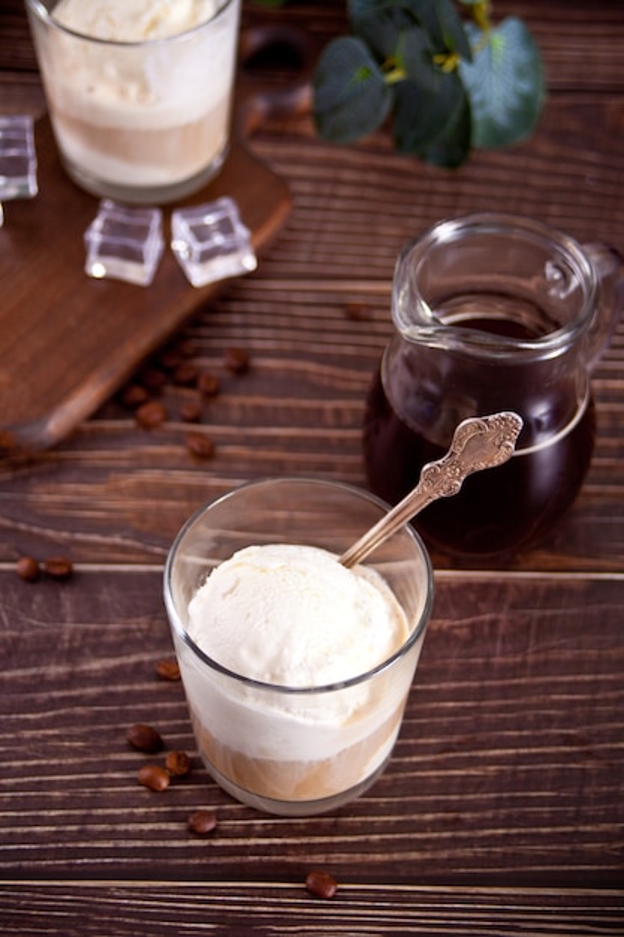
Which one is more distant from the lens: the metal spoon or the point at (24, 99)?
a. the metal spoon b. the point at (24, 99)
b.
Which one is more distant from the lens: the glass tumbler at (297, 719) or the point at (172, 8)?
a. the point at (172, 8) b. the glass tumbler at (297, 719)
a.
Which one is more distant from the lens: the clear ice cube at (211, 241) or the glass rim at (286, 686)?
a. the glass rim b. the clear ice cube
b.
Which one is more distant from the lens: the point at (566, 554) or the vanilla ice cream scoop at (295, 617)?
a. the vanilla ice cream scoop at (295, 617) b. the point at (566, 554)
b.
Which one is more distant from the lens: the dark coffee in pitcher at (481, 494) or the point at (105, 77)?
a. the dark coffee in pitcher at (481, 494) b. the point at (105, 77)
b.
